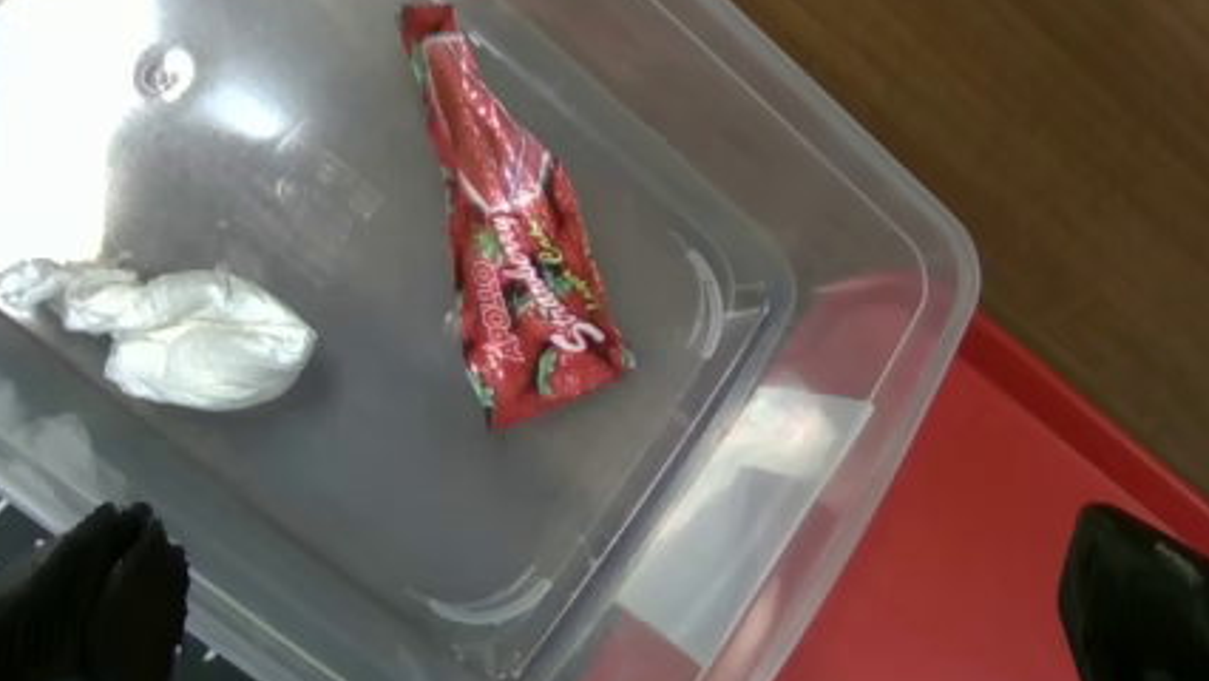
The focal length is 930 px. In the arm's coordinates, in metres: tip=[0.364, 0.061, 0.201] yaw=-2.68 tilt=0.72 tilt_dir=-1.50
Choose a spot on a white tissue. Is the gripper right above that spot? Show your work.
White tissue: at (208, 339)
Where the gripper would land: (411, 461)
Error right in the picture ≈ -0.059 m
Error up in the picture ≈ 0.034 m
Picture right, in the arm's axes = (cos(yaw), sin(yaw)) = (cos(-2.68), sin(-2.68)) = (-0.895, -0.445)
Picture up, in the arm's axes = (-sin(yaw), cos(yaw)) = (0.445, -0.895)
Move = error right × picture right + error up × picture up = -0.059 × (-0.895, -0.445) + 0.034 × (0.445, -0.895) = (0.068, -0.004) m
Goal = tip + move = (0.364, 0.061) + (0.068, -0.004) = (0.432, 0.057) m
Length of the move = √(0.068² + (-0.004)²) = 0.068 m
Lined up (within 0.02 m)? 0.068 ≥ 0.02, so no
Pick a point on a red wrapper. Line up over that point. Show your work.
Red wrapper: at (543, 339)
Where the gripper would land: (411, 461)
Error right in the picture ≈ 0.038 m
Error up in the picture ≈ 0.039 m
Picture right, in the arm's axes = (cos(yaw), sin(yaw)) = (cos(-2.68), sin(-2.68)) = (-0.895, -0.445)
Picture up, in the arm's axes = (-sin(yaw), cos(yaw)) = (0.445, -0.895)
Move = error right × picture right + error up × picture up = 0.038 × (-0.895, -0.445) + 0.039 × (0.445, -0.895) = (-0.017, -0.052) m
Goal = tip + move = (0.364, 0.061) + (-0.017, -0.052) = (0.347, 0.009) m
Length of the move = √((-0.017)² + (-0.052)²) = 0.055 m
Lined up before the move (within 0.02 m)? 0.055 ≥ 0.02, so no
